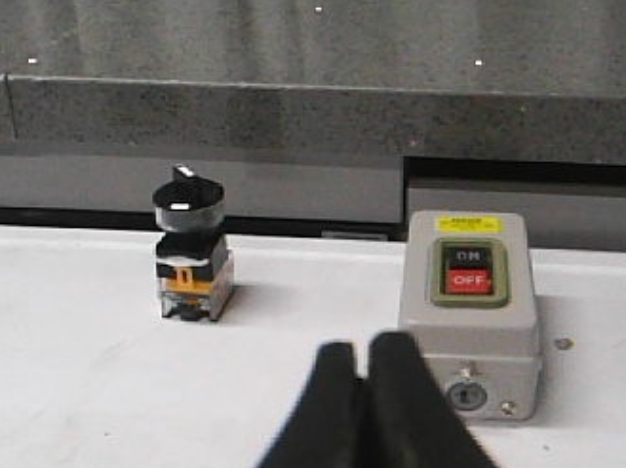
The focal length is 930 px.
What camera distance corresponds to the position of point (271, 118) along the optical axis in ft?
1.681

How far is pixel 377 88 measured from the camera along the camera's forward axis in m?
0.498

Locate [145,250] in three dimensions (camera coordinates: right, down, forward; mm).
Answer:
(-96, 9, 548)

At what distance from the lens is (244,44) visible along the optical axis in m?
0.574

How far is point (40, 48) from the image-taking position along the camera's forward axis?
0.573 metres

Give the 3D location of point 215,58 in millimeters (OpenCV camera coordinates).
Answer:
(-58, -104, 551)

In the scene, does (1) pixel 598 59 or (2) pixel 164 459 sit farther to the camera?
(1) pixel 598 59

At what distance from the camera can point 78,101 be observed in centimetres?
52.4

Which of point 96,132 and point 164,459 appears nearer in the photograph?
point 164,459

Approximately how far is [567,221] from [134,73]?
260 mm

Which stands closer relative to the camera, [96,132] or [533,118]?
[533,118]

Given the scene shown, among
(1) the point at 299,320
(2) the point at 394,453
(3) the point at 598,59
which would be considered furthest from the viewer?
(3) the point at 598,59

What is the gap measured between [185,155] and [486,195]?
0.571 feet

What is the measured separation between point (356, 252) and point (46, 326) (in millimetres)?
171

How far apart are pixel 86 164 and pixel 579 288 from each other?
0.289 meters

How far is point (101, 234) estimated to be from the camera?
56.5cm

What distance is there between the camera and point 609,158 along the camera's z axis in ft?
1.606

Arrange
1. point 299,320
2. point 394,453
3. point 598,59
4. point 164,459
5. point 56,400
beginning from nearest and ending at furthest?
point 394,453
point 164,459
point 56,400
point 299,320
point 598,59

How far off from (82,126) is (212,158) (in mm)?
74

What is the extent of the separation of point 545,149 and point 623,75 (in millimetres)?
64

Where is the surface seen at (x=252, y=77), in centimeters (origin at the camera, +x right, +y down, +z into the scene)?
(-3.4, -8.7, 51.8)

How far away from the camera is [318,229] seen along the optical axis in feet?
1.837

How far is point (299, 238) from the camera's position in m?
0.554
